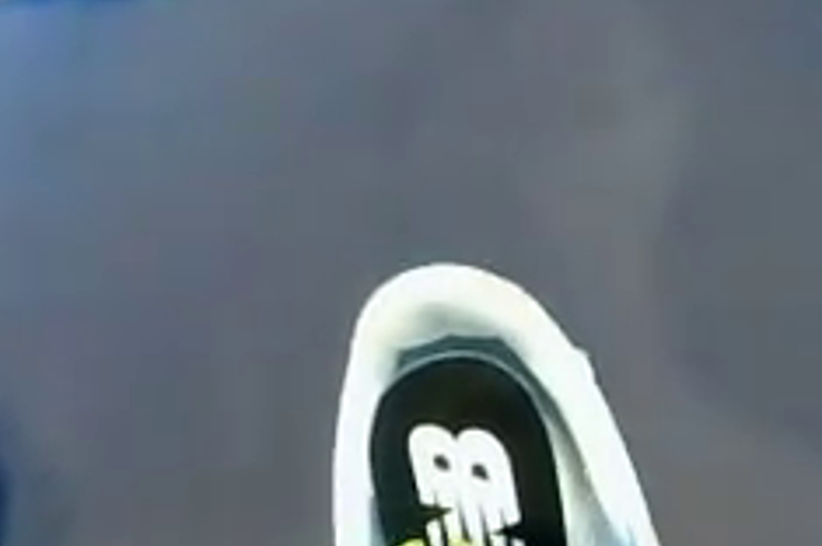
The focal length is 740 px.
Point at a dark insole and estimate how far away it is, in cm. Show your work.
Pixel: (459, 435)
Endpoints: (374, 492), (555, 472)
Apparent span = sqrt((555 - 374)**2 + (492 - 472)**2) = 182 px
True span ~ 5.6 cm
Depth = focal length * true span / apparent span = 740 * 5.6 / 182 = 22.8 cm
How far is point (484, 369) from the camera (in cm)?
21.8
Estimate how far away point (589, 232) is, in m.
0.331
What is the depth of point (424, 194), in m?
0.355
